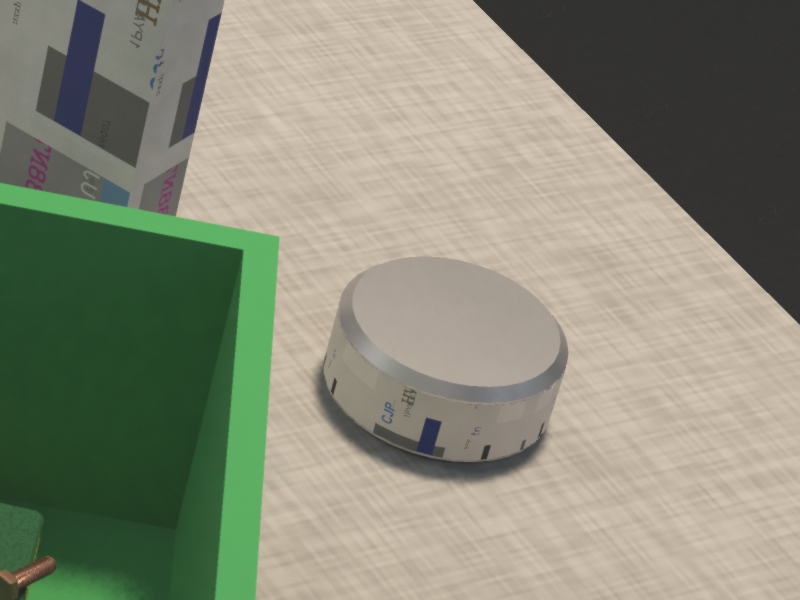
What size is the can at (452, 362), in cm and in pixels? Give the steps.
Actual size ≈ 8.4 cm
Endpoints: (332, 329), (558, 391)
Size in the image = √((558 - 332)² + (391 - 329)²) = 234 px
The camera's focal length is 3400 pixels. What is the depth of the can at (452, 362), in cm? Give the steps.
Distance = focal length × actual size / size in the image = 3400 × 8.4 / 234 = 122.1 cm
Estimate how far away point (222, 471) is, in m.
0.99
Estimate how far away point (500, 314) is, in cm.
123.1
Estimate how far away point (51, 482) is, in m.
1.13
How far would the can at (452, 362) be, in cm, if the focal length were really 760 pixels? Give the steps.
Distance = focal length × actual size / size in the image = 760 × 8.4 / 234 = 27.3 cm
